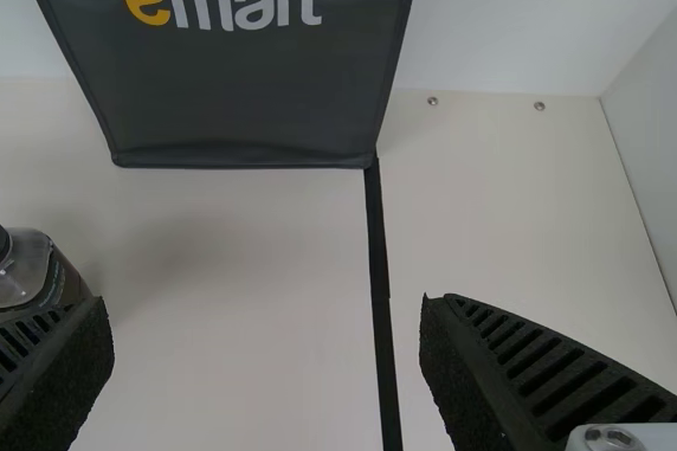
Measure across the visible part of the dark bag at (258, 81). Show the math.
Physical size ≈ 29.0 cm
Edges: (78, 81), (391, 81)
Size in the image = 391 - 78 = 313 px
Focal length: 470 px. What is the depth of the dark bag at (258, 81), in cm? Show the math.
Distance from the camera = focal length * physical size / size in the image = 470 * 29.0 / 313 = 43.5 cm
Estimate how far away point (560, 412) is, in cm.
7.4
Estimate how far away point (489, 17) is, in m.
0.510
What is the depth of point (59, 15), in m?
0.365
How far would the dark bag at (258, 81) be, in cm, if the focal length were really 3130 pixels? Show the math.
Distance from the camera = focal length * physical size / size in the image = 3130 * 29.0 / 313 = 290.0 cm
